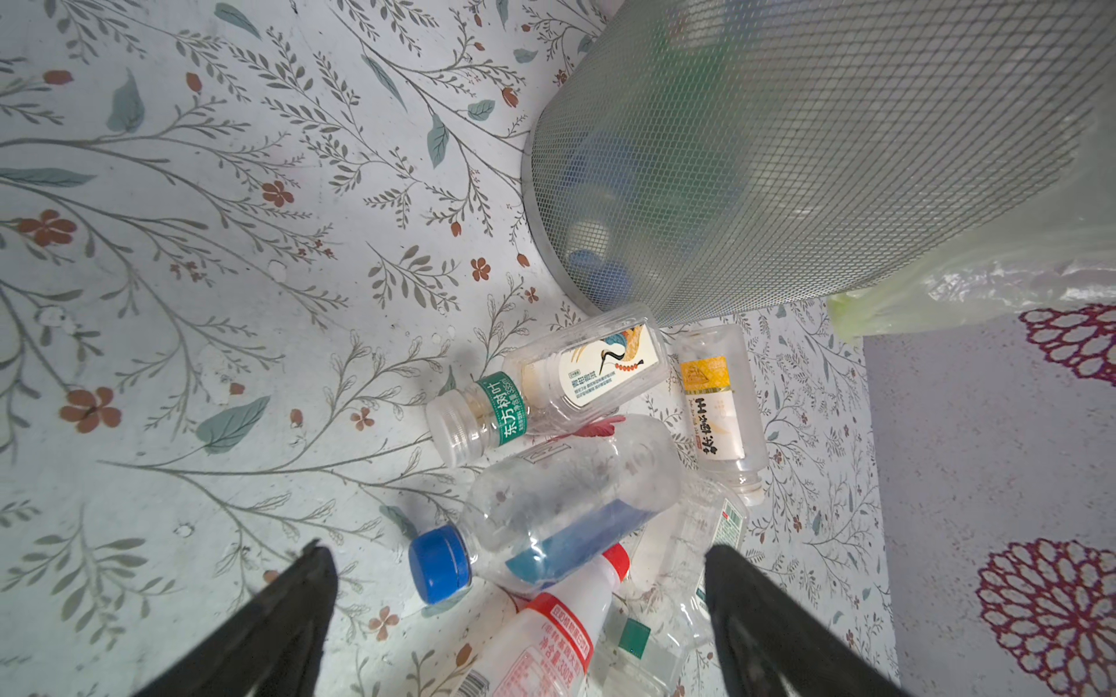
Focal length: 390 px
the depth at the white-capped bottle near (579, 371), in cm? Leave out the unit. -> 23.7
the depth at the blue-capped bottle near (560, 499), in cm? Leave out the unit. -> 21.2
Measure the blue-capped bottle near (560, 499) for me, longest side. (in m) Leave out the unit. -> 0.177
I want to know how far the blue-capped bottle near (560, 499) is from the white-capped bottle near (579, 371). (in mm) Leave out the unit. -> 70
